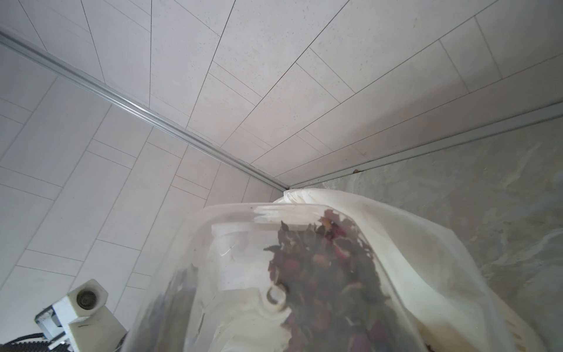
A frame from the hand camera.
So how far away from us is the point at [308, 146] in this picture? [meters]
Depth: 0.585 meters.
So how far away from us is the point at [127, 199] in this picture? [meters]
Depth: 0.599 meters.
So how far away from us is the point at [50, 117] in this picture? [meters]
Depth: 0.534 meters.
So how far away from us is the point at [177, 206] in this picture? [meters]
Depth: 0.663 meters.
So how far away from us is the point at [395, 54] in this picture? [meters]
Depth: 0.314 meters.
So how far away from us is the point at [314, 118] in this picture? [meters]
Depth: 0.477 meters.
